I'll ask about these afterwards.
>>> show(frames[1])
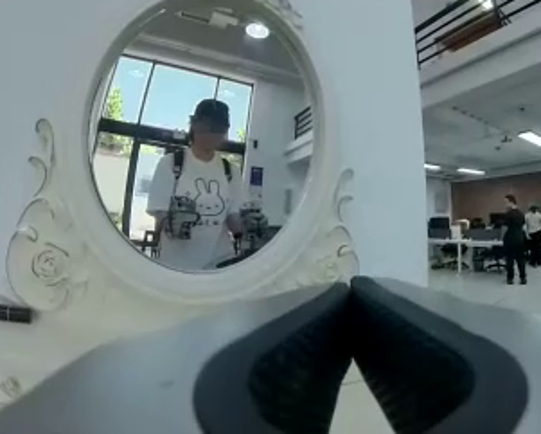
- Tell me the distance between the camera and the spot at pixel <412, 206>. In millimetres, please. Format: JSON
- {"answer_mm": 712}
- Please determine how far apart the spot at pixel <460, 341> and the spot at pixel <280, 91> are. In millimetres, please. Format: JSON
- {"answer_mm": 593}
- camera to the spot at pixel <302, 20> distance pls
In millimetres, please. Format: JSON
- {"answer_mm": 517}
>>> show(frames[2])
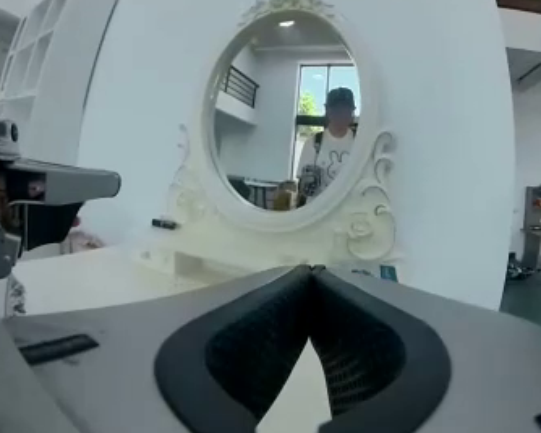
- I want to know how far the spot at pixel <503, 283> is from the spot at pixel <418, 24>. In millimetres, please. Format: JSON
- {"answer_mm": 724}
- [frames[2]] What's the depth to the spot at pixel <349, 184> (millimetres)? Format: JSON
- {"answer_mm": 530}
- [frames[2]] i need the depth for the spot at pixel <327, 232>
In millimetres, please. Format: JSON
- {"answer_mm": 580}
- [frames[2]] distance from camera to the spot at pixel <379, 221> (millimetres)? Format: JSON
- {"answer_mm": 526}
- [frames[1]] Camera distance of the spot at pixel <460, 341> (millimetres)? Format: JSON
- {"answer_mm": 60}
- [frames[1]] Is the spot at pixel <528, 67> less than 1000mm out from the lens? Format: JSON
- {"answer": false}
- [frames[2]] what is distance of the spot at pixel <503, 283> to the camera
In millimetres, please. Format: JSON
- {"answer_mm": 477}
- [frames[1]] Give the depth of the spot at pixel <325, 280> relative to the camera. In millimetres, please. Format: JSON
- {"answer_mm": 546}
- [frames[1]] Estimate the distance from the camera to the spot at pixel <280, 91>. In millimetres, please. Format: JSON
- {"answer_mm": 563}
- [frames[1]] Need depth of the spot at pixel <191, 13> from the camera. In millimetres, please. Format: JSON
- {"answer_mm": 480}
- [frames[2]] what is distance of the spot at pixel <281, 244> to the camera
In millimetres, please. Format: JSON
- {"answer_mm": 632}
